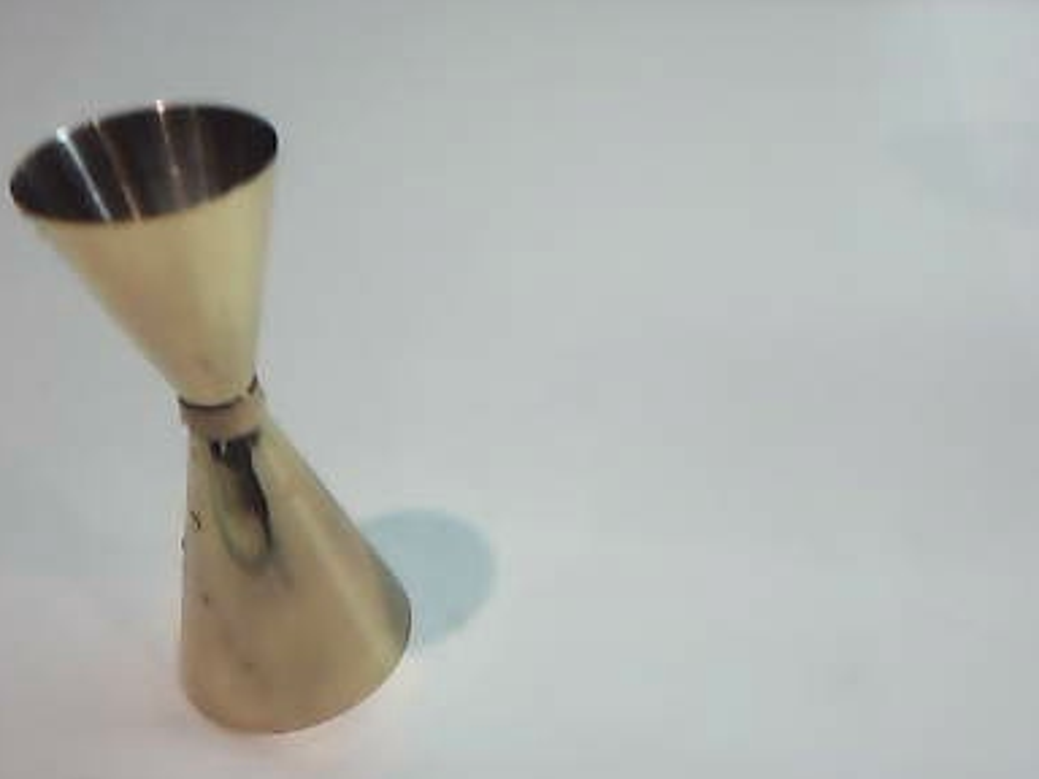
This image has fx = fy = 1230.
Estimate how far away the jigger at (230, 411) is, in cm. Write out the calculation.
Physical span ≈ 12.9 cm
Endpoints: (125, 113), (336, 712)
Apparent span = √((336 − 125)² + (712 − 113)²) = 635 px
Distance from the camera = focal length × physical span ÷ apparent span = 1230 × 12.9 ÷ 635 = 25.0 cm
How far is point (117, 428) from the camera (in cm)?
34.5
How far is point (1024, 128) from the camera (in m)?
0.45
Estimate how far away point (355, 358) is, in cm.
36.4
